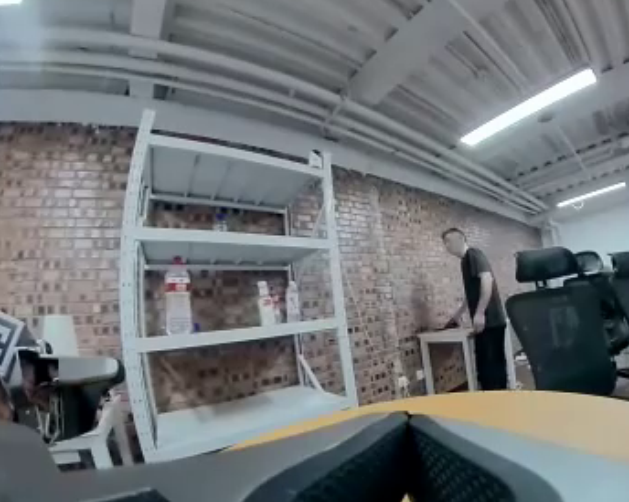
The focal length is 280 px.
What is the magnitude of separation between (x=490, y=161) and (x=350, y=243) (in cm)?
241.4

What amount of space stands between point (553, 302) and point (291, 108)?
2.044m

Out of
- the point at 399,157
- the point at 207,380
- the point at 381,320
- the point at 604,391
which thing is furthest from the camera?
the point at 399,157

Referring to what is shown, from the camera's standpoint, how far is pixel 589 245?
9.231 feet

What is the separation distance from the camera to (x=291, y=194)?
1774 millimetres

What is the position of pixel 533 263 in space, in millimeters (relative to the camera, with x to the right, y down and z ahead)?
(956, 42, 968)

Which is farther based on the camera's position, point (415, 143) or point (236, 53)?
point (415, 143)

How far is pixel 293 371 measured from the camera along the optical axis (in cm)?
176.9

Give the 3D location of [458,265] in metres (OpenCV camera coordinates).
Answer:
(1.551, 0.146, 2.747)

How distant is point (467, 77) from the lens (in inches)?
74.61

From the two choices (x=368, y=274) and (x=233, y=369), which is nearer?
(x=233, y=369)

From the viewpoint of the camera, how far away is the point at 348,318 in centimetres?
206.3

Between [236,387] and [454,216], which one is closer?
[236,387]

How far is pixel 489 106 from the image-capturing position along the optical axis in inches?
84.94

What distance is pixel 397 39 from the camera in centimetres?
161.1

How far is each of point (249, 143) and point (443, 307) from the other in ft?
7.353

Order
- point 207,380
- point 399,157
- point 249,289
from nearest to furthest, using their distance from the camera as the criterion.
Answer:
1. point 207,380
2. point 249,289
3. point 399,157

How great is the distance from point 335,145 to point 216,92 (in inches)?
40.42

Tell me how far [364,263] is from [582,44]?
2.539 meters

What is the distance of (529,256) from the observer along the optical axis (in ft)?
3.243

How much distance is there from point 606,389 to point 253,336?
1.563 meters

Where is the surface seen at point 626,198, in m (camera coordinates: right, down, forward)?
(4.178, -0.915, 2.216)

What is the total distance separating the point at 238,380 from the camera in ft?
5.322
